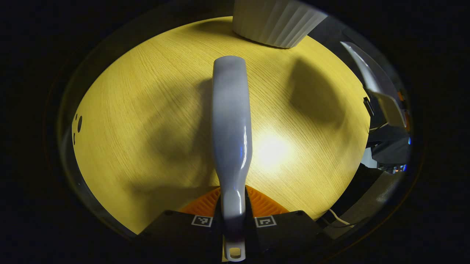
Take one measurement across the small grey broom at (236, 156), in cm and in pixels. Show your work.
True size ≈ 3.2 cm
Edges: (214, 158), (251, 156)
Size in the image = √((251 - 214)² + (158 - 156)²) = 37 px
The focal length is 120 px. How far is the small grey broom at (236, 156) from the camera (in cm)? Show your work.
Depth = focal length · true size / size in the image = 120 · 3.2 / 37 = 10.4 cm
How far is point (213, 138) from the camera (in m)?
0.098
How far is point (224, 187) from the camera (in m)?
0.091
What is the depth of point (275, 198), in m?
0.136
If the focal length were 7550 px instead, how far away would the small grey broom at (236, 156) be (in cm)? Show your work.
Depth = focal length · true size / size in the image = 7550 · 3.2 / 37 = 653.0 cm
